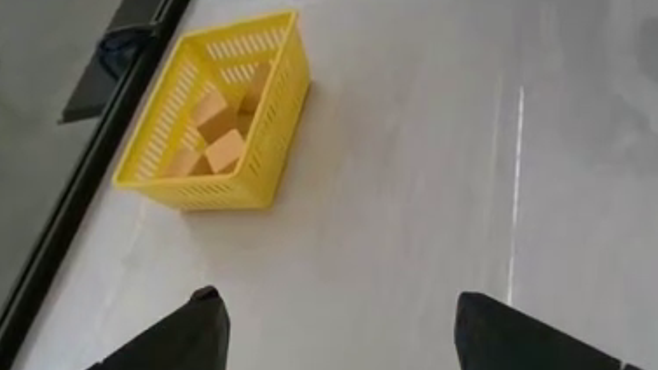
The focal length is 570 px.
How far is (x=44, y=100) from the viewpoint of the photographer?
2.600 meters

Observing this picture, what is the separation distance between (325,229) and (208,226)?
9.9 cm

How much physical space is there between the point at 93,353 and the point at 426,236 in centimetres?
25.1

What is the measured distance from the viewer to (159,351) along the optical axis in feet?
0.247

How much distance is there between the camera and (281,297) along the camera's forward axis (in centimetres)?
35.4

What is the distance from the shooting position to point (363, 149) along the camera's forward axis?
0.399 m

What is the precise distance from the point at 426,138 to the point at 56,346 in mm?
313

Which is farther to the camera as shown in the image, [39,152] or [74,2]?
[74,2]

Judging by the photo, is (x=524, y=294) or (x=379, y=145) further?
(x=379, y=145)

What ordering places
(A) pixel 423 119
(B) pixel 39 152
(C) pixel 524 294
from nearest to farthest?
(C) pixel 524 294
(A) pixel 423 119
(B) pixel 39 152

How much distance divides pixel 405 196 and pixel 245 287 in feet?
0.396

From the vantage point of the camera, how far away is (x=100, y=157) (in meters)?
0.518

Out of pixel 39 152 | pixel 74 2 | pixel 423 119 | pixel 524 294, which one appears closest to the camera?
pixel 524 294

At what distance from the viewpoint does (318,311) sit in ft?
1.109

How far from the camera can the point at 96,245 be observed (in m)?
0.458

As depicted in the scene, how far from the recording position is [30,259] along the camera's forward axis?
0.474m

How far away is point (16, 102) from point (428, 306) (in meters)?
2.932

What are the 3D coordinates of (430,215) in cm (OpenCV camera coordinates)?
(6.0, 1.9, 34.5)

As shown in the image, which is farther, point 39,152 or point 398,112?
point 39,152

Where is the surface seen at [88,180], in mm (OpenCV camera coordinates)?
(-221, -4, 505)

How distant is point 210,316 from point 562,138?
0.297 meters

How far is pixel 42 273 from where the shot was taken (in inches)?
18.16

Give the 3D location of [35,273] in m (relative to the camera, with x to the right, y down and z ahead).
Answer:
(-0.248, 0.074, 0.457)
